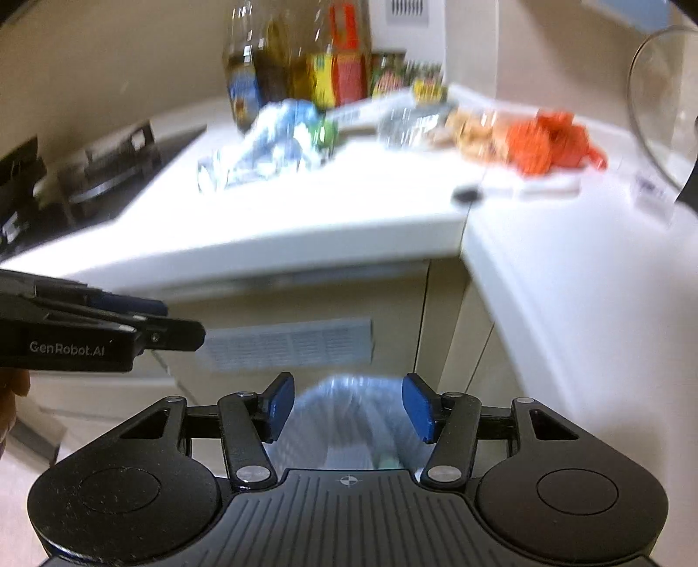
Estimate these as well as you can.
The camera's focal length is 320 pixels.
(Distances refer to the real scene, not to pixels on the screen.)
<question>Distance from point [144, 389] to point [243, 287]? No need to be exact.</question>
<answer>Best guess: 32 centimetres.</answer>
<question>Judging from the image, how far is point [234, 425] from point [133, 189]? No need to be exact.</question>
<answer>47 centimetres</answer>
<question>Estimate how far from the lens point [144, 389] is. No need to be exact.</question>
<answer>I'd say 45 centimetres.</answer>
